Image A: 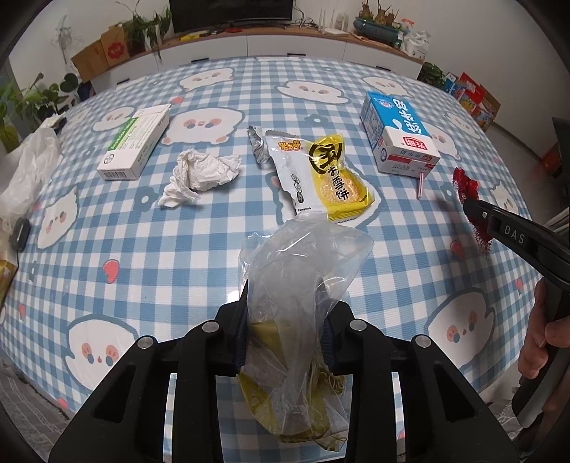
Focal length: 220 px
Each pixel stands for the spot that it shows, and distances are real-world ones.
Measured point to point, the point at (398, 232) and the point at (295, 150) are 12.6 cm apart.
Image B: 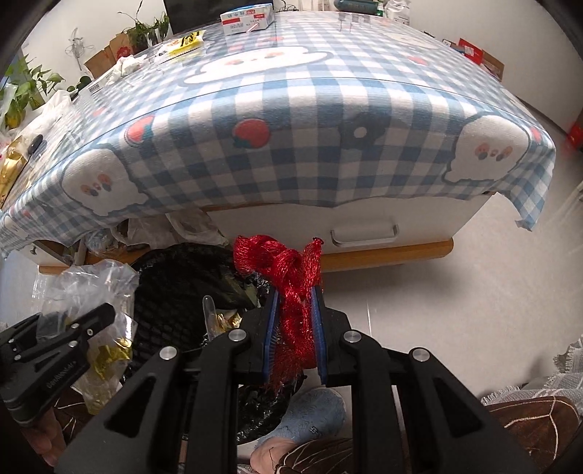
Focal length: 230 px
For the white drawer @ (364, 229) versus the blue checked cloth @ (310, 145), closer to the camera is the blue checked cloth.
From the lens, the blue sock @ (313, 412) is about 34.0 cm away.
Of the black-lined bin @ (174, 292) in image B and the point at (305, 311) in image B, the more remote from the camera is the black-lined bin @ (174, 292) in image B.
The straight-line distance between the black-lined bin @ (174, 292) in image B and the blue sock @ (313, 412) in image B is 34.8 cm.
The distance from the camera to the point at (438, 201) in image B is 25.5 cm.
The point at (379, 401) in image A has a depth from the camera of 4.1 cm.
